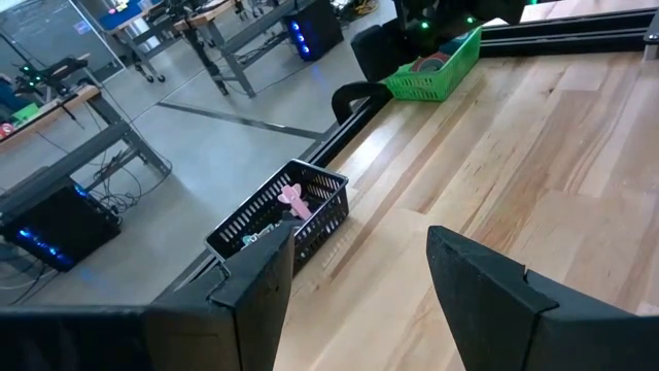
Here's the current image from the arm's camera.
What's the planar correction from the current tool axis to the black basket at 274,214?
Left by 86 millimetres and down by 125 millimetres.

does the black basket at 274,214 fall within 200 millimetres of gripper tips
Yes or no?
No.

